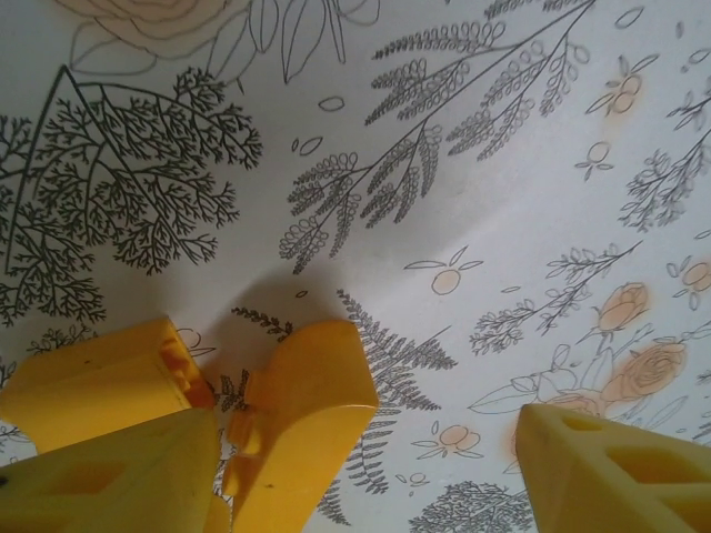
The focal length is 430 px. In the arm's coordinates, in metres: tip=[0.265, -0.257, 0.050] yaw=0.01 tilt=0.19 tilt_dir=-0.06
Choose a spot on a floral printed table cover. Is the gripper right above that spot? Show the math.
Floral printed table cover: at (464, 178)
Spot straight below the gripper: (362, 406)
Offset right in the image ≈ 0.032 m
Offset up in the image ≈ 0.044 m
Image right, in the arm's axes = (cos(yaw), sin(yaw)) = (cos(0.01), sin(0.01)) = (1.000, 0.010)
Image up, in the arm's axes = (-sin(yaw), cos(yaw)) = (-0.010, 1.000)
Move = offset right × image right + offset up × image up = 0.032 × (1.000, 0.010) + 0.044 × (-0.010, 1.000) = (0.032, 0.044) m
New position = tip + move = (0.265, -0.257) + (0.032, 0.044) = (0.297, -0.213) m
Distance to move = √(0.032² + 0.044²) = 0.054 m
Lined up (within 0.02 m)? 0.054 ≥ 0.02, so no
